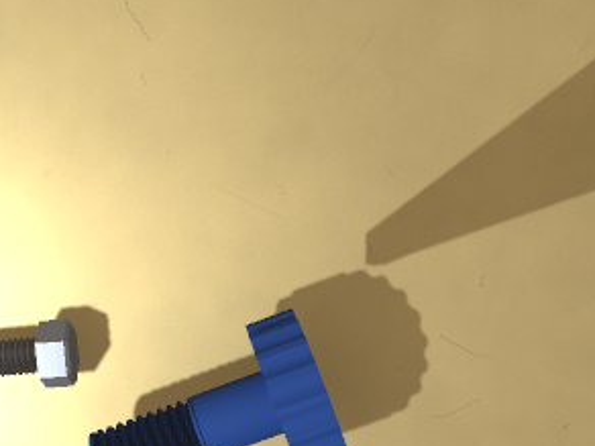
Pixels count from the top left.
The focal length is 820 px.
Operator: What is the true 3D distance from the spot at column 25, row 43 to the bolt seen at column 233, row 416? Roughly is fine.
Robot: 131 millimetres.
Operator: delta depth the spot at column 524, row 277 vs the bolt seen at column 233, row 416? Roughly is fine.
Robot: 42 millimetres.
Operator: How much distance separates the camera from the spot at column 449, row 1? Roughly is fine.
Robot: 264 millimetres.
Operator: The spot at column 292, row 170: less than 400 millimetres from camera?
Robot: Yes.
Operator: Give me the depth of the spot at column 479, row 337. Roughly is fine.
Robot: 270 millimetres.
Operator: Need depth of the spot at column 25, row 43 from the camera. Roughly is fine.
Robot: 250 millimetres.
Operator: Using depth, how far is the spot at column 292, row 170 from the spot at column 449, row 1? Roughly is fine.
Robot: 69 millimetres.
